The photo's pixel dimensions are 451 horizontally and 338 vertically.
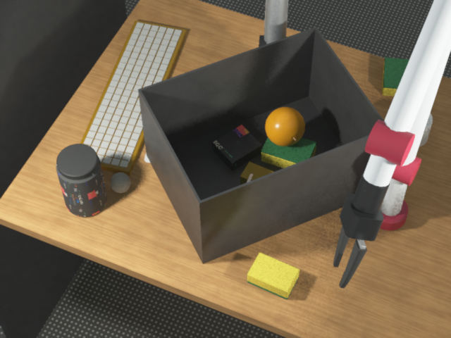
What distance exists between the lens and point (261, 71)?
6.485ft

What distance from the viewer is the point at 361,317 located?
180.2 cm

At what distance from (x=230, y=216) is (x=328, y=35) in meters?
1.69

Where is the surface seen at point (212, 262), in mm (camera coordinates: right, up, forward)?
(-26, -187, 1877)

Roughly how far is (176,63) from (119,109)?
0.640 feet

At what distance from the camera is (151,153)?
6.451 feet

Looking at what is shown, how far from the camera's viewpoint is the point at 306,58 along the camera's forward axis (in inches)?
79.17

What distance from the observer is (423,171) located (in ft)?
6.57

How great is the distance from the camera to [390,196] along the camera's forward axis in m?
1.84

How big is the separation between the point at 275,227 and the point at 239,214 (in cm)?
13.0

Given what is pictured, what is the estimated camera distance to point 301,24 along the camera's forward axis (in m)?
3.36

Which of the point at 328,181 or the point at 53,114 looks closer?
the point at 328,181

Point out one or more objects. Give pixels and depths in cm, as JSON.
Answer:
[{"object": "jar", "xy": [81, 179], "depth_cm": 183.7}, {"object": "sponge", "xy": [273, 275], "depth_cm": 182.0}]

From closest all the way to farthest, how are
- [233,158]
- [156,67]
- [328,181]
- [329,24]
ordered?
[328,181]
[233,158]
[156,67]
[329,24]

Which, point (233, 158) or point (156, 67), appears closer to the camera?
point (233, 158)

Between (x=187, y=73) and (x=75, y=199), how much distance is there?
33.9 cm

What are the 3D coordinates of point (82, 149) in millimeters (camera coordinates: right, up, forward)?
(-284, 39, 1861)

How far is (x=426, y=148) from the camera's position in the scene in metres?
2.04
